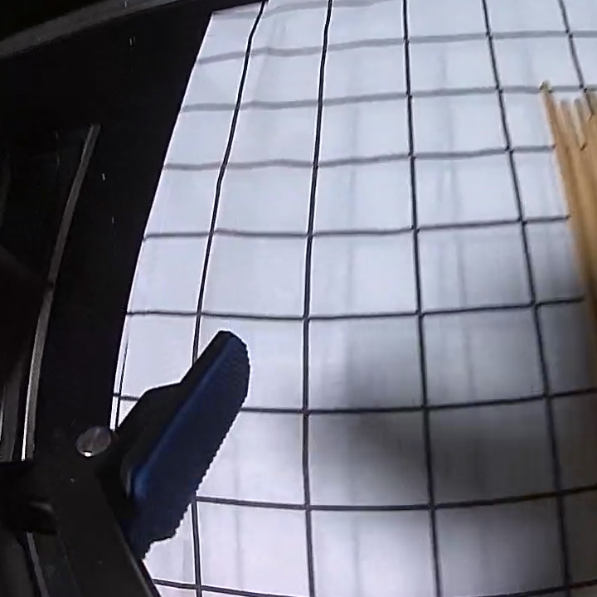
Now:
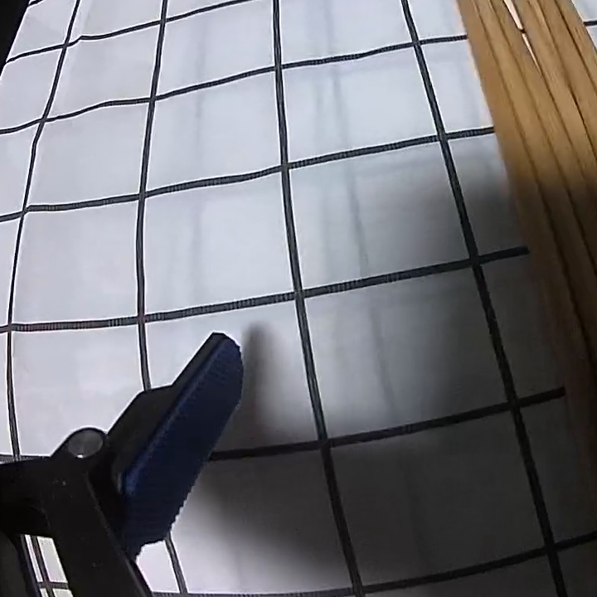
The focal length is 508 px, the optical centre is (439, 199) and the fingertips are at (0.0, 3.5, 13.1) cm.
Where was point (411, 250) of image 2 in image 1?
[496, 294]
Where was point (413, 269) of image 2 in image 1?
[497, 306]
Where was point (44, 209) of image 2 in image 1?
[228, 233]
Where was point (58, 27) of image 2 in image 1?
[228, 89]
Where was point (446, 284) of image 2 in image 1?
[517, 318]
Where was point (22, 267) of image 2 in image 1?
[211, 272]
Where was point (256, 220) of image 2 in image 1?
[393, 263]
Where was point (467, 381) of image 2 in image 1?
[525, 383]
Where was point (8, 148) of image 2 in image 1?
[194, 182]
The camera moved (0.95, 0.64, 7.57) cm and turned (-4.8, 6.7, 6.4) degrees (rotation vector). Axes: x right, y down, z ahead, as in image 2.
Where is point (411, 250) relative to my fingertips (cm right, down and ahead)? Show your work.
Match in image 1: (496, 294)
Lens distortion: small
Without the rotation = (496, 294) rotated by (4.8, -6.7, -6.4) degrees = (444, 247)
Disparity in x = 444 - 411 = 33 px
Pixels from centre = 444 - 439 = 5 px
Depth = (focal length * move right - pixels from centre * move ahead) / disparity = (508 * 0.95 - 5 * 7.57) / 33 = (482.6 - 37.85) / 33 = 444.75 / 33 = 13.5 cm
Right of the camera = (x - centre x) * depth / focal length = (411 - 439) * 13.5 / 508 = -0.7 cm
Down from the camera = (y - centre y) * depth / focal length = (250 - 199) * 13.5 / 508 = 1.4 cm
From the fingertips = (right, down, depth) - fingertips = (-0.7, 1.4, 13.5) - (0.0, 3.5, 13.1) = (-0.7, -2.1, 0.4) cm
Between the fingers? no
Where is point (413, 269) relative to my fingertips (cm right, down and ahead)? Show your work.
Match in image 1: (497, 306)
Lens distortion: too large to triangulate
Depth: about 13.1 cm
Right of the camera = (x - centre x) * depth / focal length = (413 - 439) * 13.1 / 508 = -0.7 cm
Down from the camera = (y - centre y) * depth / focal length = (269 - 199) * 13.1 / 508 = 1.8 cm
From the fingertips = (right, down, depth) - fingertips = (-0.7, 1.8, 13.1) - (0.0, 3.5, 13.1) = (-0.7, -1.7, 0.0) cm
Between the fingers? maybe
